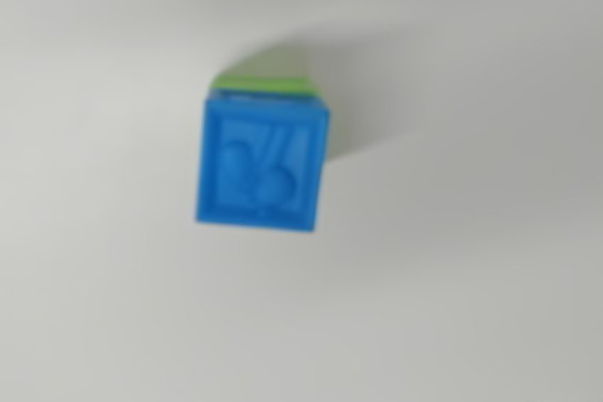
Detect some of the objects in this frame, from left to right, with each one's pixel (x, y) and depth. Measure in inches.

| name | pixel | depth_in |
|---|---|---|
| blue toy block | [263, 154] | 12.2 |
| green toy block | [289, 85] | 14.6 |

